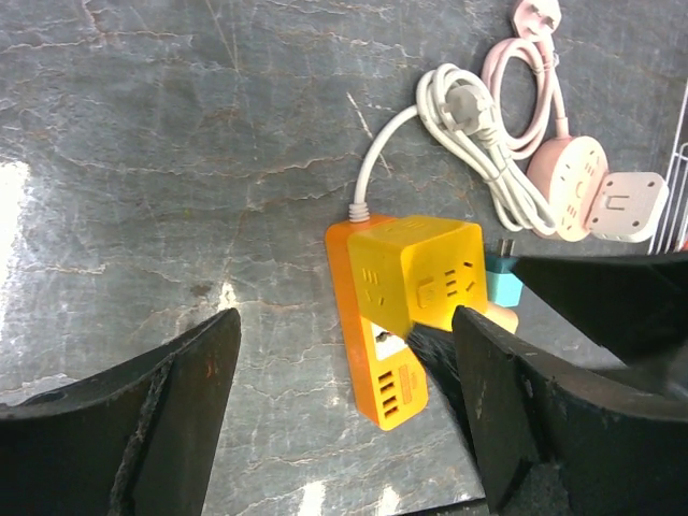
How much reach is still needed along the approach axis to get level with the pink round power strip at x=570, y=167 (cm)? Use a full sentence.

Along where the gripper points, the separation between its tips and the pink round power strip at x=570, y=167 is 23.0 centimetres.

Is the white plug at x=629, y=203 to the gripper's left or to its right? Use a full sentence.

The white plug at x=629, y=203 lies to the gripper's right.

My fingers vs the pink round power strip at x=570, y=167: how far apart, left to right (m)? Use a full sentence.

The left-right offset of the pink round power strip at x=570, y=167 with respect to the end effector is 0.205 metres right.

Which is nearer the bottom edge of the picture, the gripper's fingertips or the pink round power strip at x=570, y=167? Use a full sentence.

The gripper's fingertips are closer to the bottom edge than the pink round power strip at x=570, y=167.

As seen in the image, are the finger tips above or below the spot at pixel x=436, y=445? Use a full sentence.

In the image, the finger tips are above the spot at pixel x=436, y=445.

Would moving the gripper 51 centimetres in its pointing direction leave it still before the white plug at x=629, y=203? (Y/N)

N

